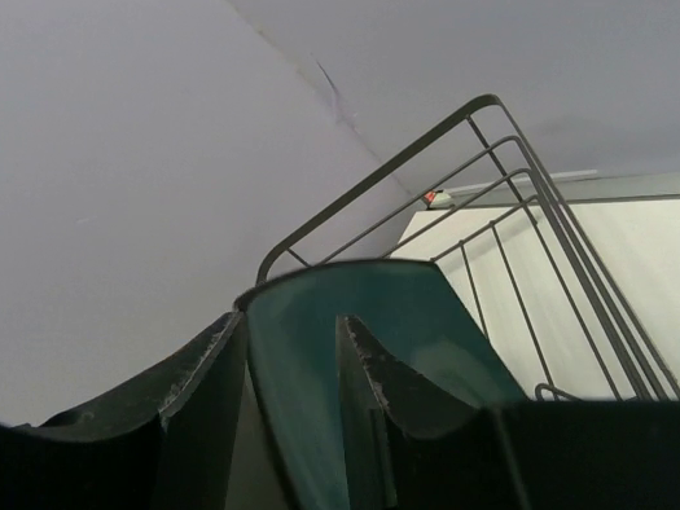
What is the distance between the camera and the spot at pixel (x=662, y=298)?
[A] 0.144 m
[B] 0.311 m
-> B
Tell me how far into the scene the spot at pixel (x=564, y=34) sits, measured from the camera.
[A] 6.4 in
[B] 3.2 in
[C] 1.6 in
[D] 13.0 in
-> D
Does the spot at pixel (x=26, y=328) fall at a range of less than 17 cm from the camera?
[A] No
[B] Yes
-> A
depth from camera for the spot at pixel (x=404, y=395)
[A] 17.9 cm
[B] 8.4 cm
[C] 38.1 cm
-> B
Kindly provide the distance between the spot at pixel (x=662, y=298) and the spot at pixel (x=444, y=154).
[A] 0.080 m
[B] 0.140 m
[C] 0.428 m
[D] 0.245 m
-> D
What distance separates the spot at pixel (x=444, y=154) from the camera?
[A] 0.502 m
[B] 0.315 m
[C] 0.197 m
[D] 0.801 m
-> A
